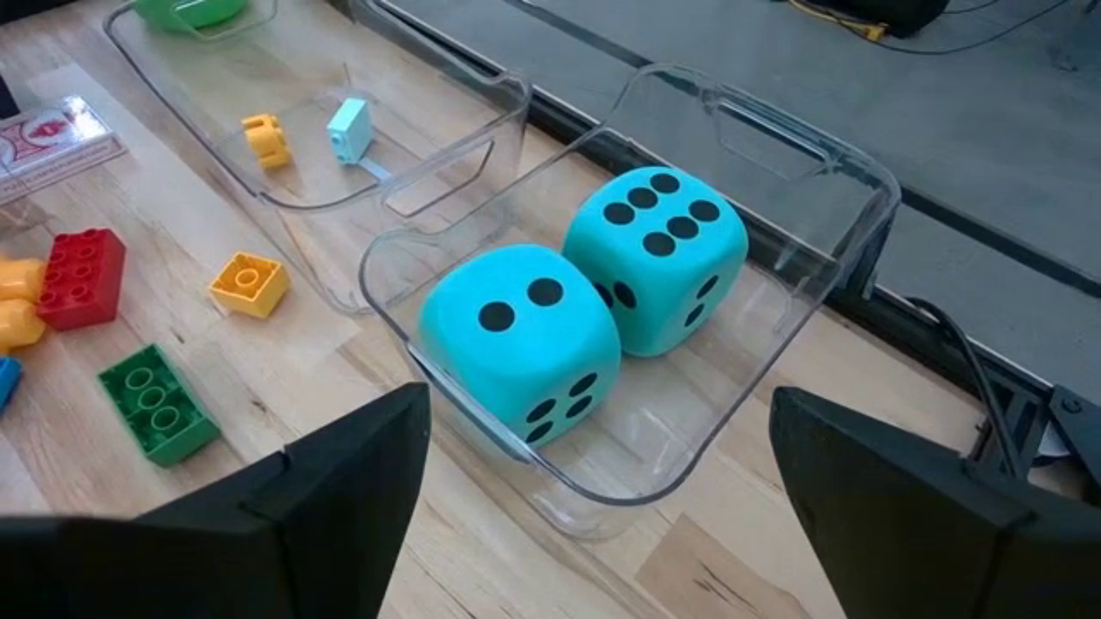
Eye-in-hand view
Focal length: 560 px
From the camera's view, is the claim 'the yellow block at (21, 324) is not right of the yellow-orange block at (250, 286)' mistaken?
no
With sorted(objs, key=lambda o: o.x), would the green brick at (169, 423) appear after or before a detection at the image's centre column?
before
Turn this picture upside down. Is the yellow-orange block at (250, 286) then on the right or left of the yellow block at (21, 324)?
left
